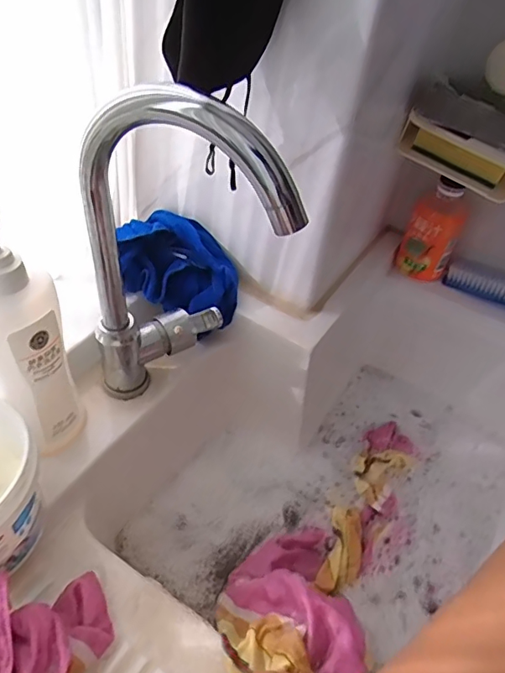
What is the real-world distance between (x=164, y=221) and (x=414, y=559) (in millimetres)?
471

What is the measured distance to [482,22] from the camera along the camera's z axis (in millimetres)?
456

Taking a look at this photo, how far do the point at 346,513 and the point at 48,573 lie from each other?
1.058 feet

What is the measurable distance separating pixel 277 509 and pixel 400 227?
1.333 feet

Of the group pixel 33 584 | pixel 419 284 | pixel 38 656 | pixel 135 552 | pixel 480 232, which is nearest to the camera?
pixel 38 656

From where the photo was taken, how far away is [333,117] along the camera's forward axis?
1.436ft

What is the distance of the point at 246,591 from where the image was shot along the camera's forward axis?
1.557 feet

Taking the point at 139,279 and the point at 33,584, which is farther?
the point at 139,279

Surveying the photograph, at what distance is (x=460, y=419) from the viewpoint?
2.327ft

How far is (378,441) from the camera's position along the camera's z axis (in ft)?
2.177

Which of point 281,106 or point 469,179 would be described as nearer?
point 281,106

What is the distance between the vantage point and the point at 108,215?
0.398 m

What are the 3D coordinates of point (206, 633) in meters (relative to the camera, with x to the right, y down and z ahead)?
(-0.035, 0.230, 0.392)

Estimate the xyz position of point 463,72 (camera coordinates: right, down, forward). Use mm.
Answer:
(216, -270, 520)

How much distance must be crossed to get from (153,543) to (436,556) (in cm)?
31.2

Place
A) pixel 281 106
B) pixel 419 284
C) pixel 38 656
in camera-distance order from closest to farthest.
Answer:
pixel 38 656, pixel 281 106, pixel 419 284

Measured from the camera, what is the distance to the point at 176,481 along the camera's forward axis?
1.902ft

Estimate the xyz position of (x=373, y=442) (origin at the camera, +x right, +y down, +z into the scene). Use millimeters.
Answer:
(159, 139, 665)

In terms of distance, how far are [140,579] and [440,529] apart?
353 millimetres

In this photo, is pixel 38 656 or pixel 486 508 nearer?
pixel 38 656

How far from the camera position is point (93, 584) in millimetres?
393

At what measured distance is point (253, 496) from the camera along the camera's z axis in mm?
600

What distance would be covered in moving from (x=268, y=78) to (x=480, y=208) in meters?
0.279
